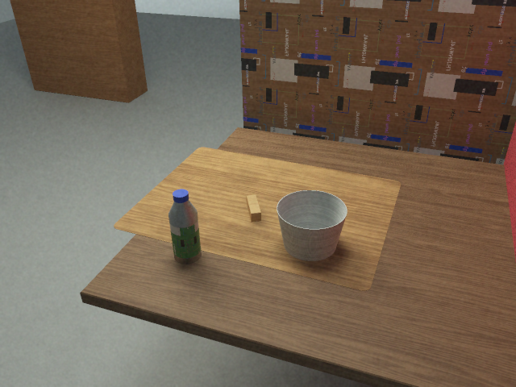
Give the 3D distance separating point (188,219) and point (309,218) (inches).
11.2 inches
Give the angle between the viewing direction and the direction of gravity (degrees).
58°
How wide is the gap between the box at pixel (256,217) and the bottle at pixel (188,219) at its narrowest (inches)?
5.8 inches
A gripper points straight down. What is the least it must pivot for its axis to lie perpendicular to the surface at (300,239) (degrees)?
80°
